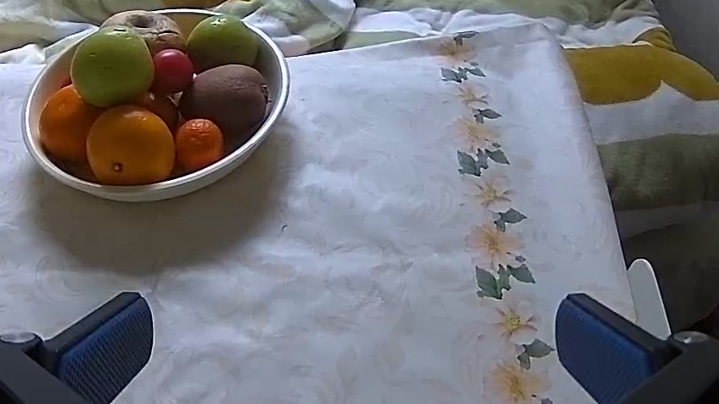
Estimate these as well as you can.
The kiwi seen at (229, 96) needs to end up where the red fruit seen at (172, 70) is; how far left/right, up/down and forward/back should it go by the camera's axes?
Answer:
Left by 3.8 cm, then up by 1.7 cm, then back by 0.9 cm.
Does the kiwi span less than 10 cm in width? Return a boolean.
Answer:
True
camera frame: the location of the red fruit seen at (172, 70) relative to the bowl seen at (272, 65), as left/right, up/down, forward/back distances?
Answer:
Left by 6.1 cm, then down by 0.8 cm, then back by 4.8 cm.
